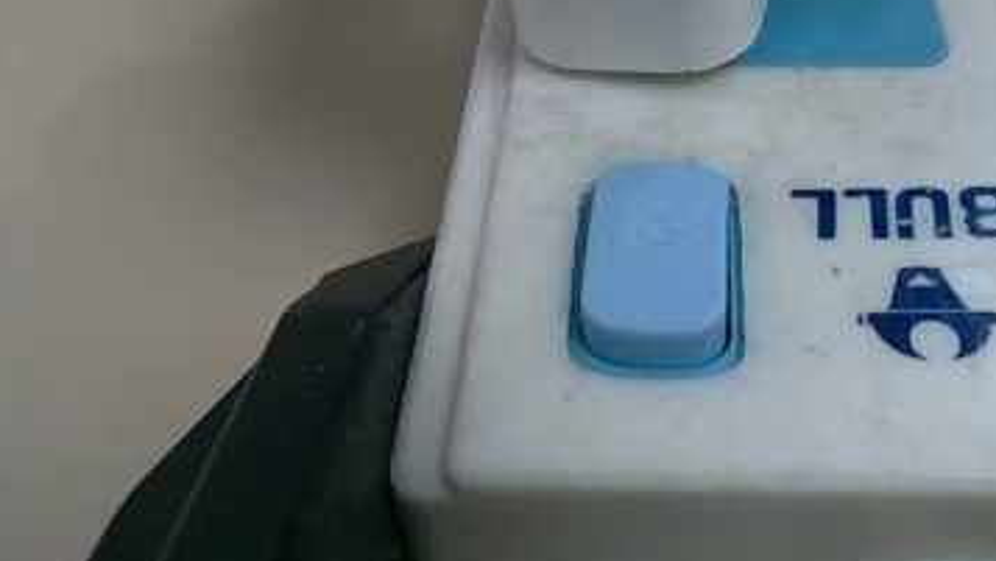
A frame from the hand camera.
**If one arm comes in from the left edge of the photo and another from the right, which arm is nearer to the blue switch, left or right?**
right

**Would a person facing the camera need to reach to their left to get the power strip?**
yes

